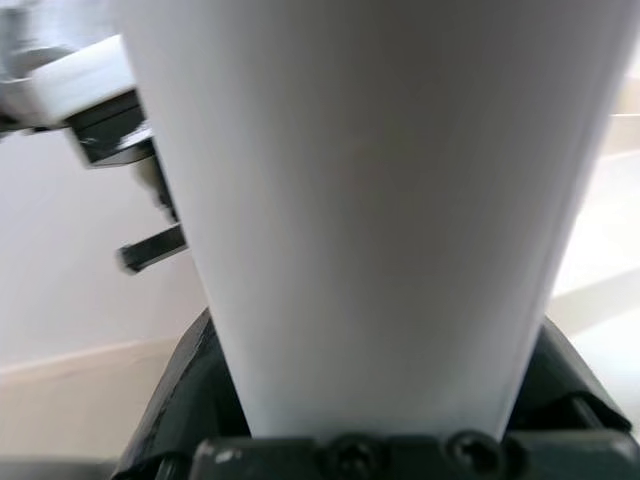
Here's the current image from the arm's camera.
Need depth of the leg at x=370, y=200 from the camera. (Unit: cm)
It's 4.9cm away.
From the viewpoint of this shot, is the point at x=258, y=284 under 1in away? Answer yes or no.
No.
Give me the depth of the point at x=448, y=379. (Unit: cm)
It's roughly 6.5cm from the lens.
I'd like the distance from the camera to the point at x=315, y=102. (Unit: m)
Approximately 0.044m.
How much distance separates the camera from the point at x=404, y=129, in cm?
It's roughly 4.4cm from the lens.
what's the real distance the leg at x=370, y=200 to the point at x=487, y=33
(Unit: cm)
They're about 2.1cm apart.
